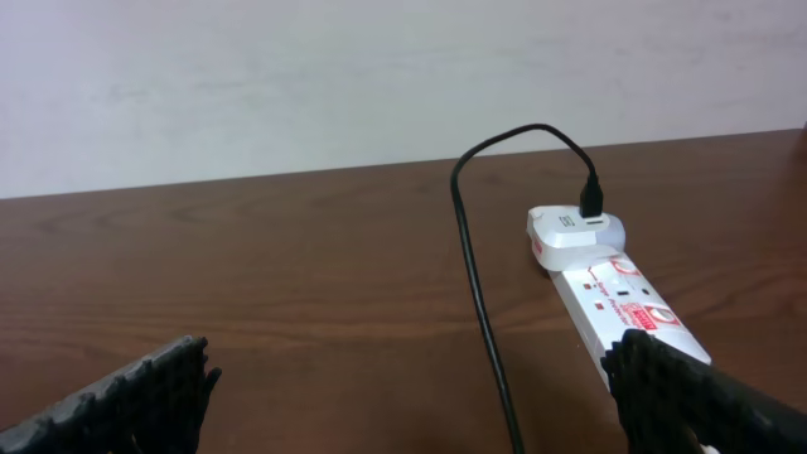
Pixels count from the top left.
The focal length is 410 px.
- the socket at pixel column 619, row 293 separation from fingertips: 10.5 inches
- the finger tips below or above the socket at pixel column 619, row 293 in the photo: below
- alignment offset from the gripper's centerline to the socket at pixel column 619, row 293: right: 6.4 inches / down: 4.0 inches
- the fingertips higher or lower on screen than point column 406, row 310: lower
